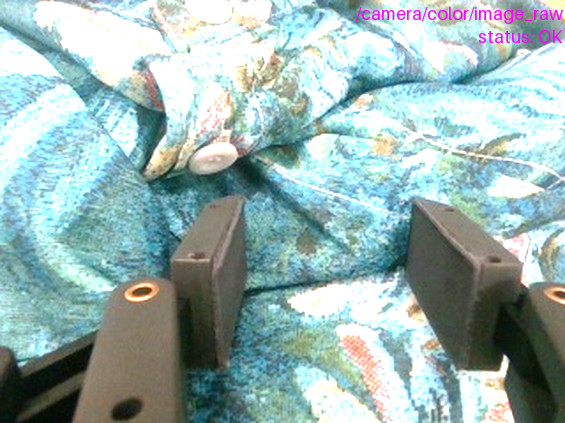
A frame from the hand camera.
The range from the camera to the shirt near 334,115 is 0.114 meters.
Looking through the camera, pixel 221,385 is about 0.081 meters away.
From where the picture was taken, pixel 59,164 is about 0.083 meters away.
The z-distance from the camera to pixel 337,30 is 0.114 meters.
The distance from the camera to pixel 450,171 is 0.100 meters.
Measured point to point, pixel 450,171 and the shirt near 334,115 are 0.037 meters apart.
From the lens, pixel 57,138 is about 0.077 meters away.
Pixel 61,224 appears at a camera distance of 0.079 meters.
